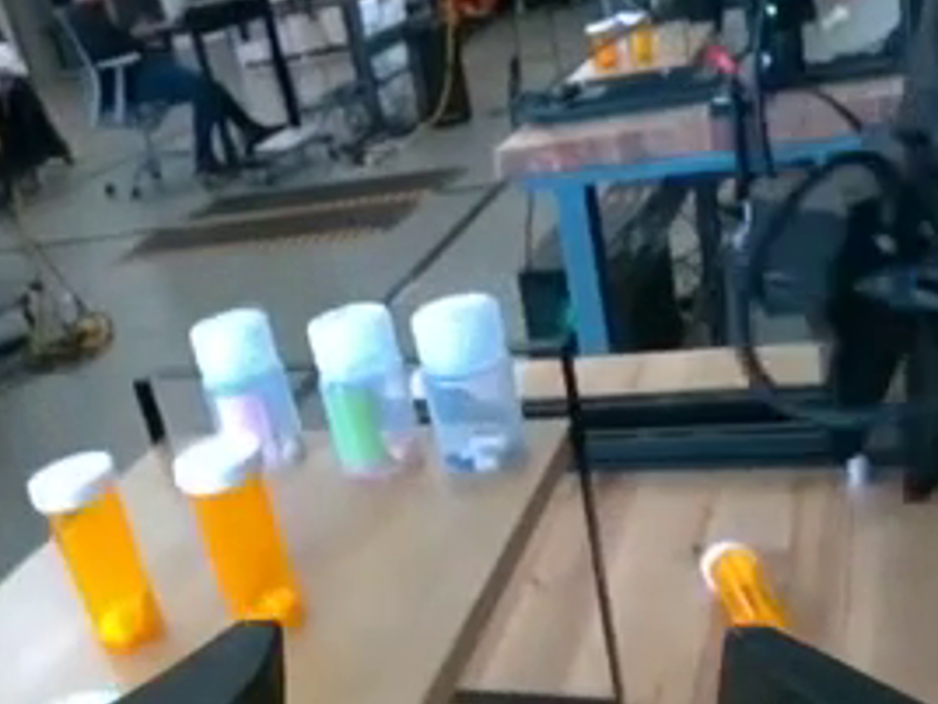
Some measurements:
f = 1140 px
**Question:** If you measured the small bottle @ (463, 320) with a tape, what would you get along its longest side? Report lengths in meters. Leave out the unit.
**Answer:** 0.067

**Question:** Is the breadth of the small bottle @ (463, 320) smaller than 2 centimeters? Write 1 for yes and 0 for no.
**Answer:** 0

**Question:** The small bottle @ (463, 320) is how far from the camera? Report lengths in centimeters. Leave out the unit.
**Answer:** 41.5

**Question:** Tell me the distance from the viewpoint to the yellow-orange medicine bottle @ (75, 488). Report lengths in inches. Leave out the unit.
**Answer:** 13.8

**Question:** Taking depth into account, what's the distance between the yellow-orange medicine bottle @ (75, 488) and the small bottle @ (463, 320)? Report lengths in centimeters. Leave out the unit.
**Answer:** 15.1

